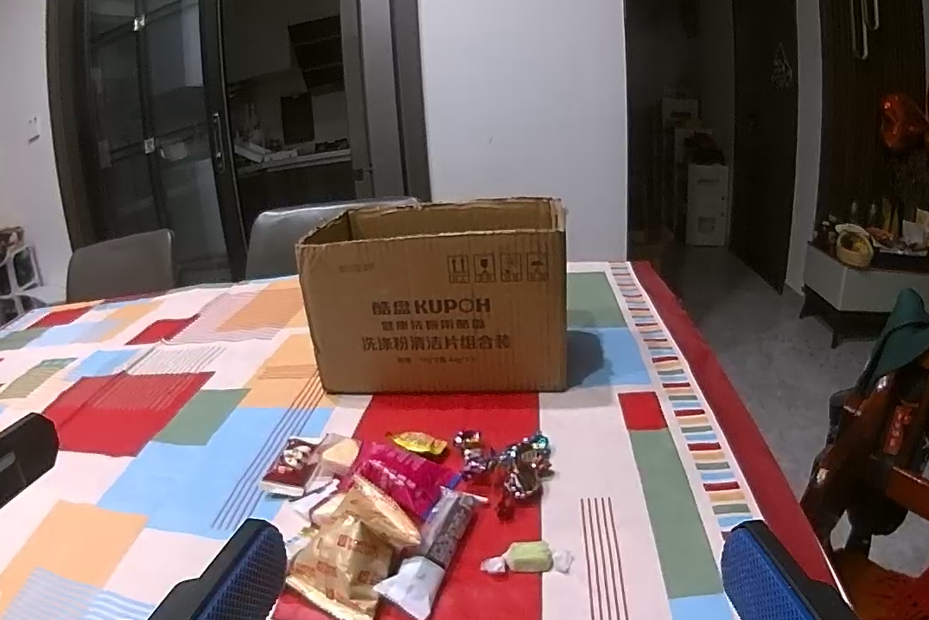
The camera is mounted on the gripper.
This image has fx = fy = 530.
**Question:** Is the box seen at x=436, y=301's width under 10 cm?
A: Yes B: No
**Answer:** B

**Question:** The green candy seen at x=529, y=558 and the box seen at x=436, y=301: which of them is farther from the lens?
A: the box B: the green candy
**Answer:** A

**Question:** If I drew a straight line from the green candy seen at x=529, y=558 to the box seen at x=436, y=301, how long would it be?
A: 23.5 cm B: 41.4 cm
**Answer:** A

